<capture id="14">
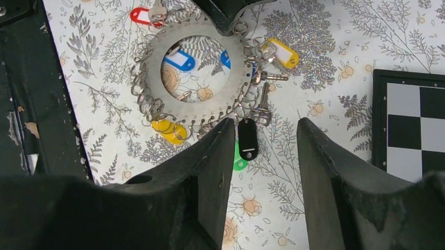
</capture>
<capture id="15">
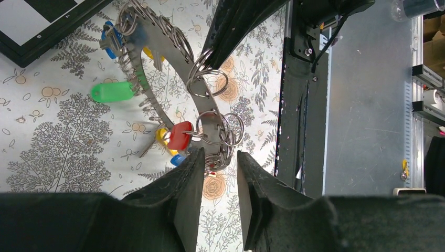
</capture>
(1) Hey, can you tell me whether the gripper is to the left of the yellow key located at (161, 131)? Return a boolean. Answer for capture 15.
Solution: False
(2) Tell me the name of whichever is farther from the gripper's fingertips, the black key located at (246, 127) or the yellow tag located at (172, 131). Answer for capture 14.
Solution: yellow tag
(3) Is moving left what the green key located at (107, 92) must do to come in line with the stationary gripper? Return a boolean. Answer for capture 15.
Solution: False
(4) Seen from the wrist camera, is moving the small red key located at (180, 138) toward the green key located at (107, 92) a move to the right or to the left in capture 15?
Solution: left
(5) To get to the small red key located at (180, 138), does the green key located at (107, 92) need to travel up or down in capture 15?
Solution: down
